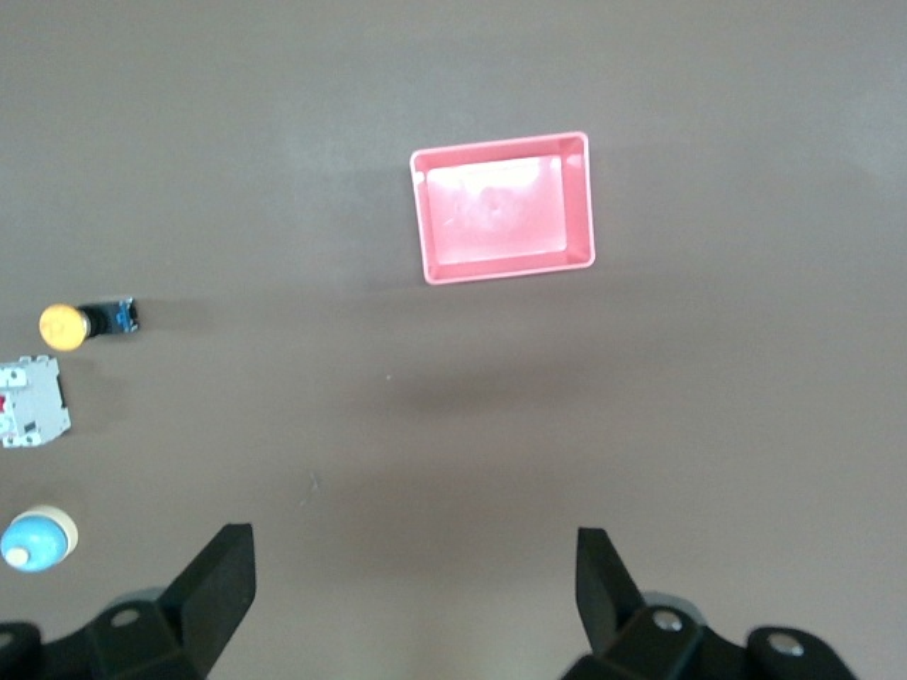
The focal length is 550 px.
In the wrist camera image, what side-to-side and up-down translation aligns the tool tip with the pink bin seen at (502, 206)? Answer: Right 57 millimeters; up 146 millimeters
What's the approach-axis offset to the pink bin seen at (502, 206) from the fingertips? Answer: 371 millimeters
The yellow button seen at (64, 325): nearer than 260 millimeters to the end effector's fingertips? Answer: No
